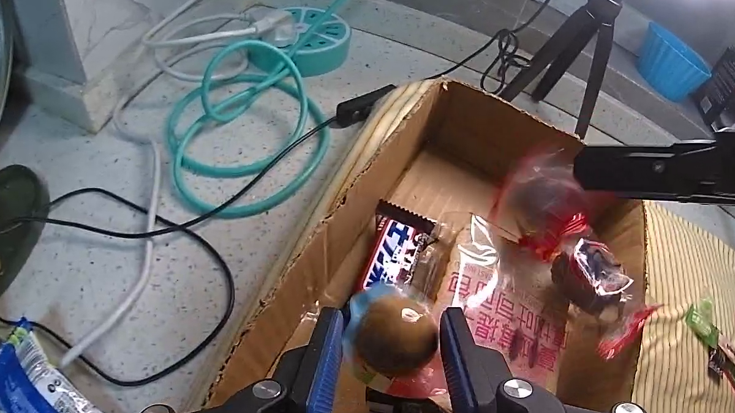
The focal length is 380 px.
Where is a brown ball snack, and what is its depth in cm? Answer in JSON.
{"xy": [397, 339], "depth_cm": 11.1}
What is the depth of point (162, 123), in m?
0.29
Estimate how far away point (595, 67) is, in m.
0.30
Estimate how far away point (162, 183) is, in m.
0.26
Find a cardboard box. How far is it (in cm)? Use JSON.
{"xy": [458, 144], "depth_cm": 27.6}
